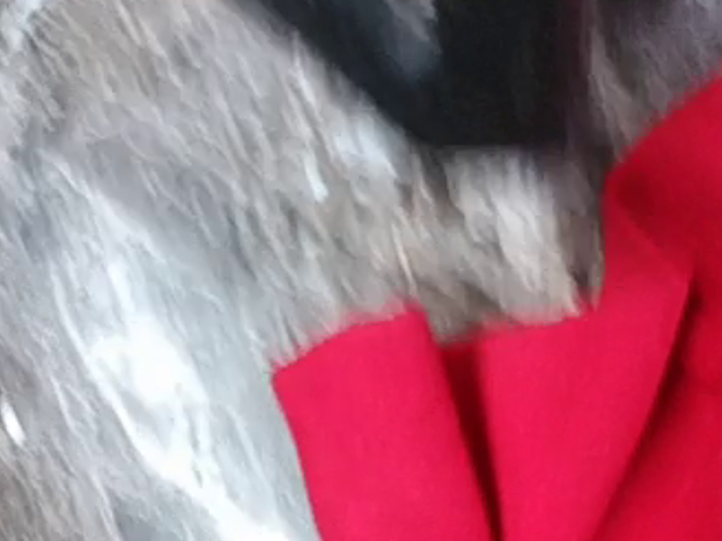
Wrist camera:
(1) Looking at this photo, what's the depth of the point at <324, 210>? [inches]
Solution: Maybe 3.8 inches.
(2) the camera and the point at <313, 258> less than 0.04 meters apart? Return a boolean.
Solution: False
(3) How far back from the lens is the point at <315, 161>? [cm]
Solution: Its depth is about 9.6 centimeters.
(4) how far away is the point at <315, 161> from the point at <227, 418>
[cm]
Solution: 3.5 centimeters or so.
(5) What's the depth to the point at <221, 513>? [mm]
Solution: That's 95 millimeters.
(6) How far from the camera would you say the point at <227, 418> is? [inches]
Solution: Its depth is about 3.8 inches.
